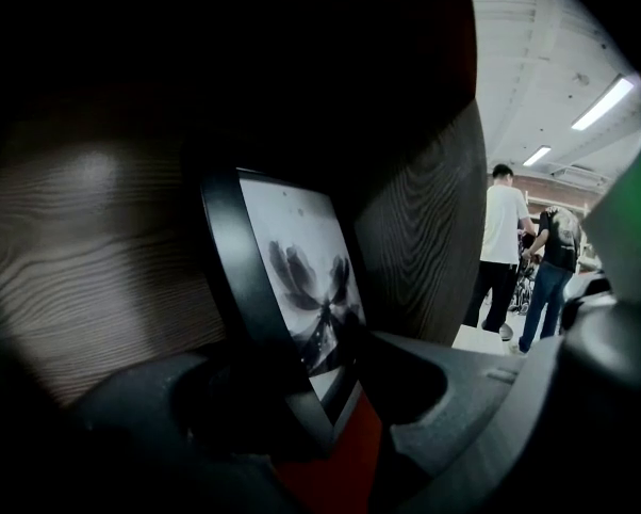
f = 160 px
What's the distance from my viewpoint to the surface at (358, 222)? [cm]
13.6 cm

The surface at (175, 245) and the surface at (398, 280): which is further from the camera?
the surface at (398, 280)

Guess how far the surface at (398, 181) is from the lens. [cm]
10.4 cm

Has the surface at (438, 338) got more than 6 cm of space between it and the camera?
yep

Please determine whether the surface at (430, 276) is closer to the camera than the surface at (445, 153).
nope

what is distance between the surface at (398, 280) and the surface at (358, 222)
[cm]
6.0 cm

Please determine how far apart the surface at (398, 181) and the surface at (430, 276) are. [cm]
7.2 cm

